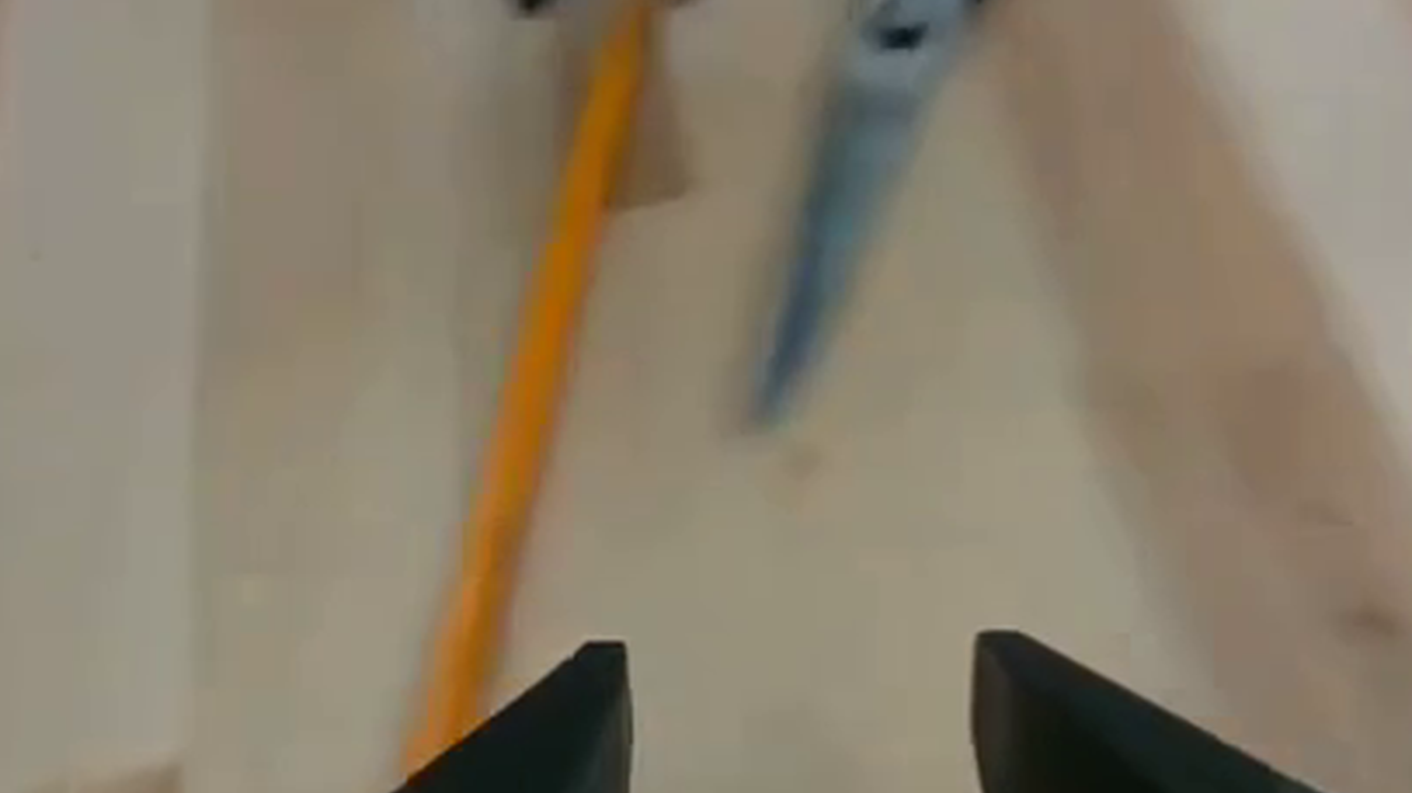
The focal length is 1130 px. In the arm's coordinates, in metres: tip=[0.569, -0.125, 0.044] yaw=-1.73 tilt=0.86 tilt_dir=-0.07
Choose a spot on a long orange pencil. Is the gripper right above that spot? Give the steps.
Long orange pencil: pixel (464, 652)
Spot straight below the gripper: (806, 768)
Gap right in the picture ≈ -0.043 m
Gap up in the picture ≈ 0.015 m
Picture right, in the arm's axes = (cos(yaw), sin(yaw)) = (cos(-1.73), sin(-1.73)) = (-0.159, -0.987)
Picture up, in the arm's axes = (-sin(yaw), cos(yaw)) = (0.987, -0.159)
Move = gap right · picture right + gap up · picture up = -0.043 · (-0.159, -0.987) + 0.015 · (0.987, -0.159) = (0.022, 0.040) m
Target = tip + move = (0.569, -0.125) + (0.022, 0.040) = (0.591, -0.085) m
Distance to move = √(0.022² + 0.040²) = 0.046 m
Lined up (within 0.02 m)? 0.046 ≥ 0.02, so no
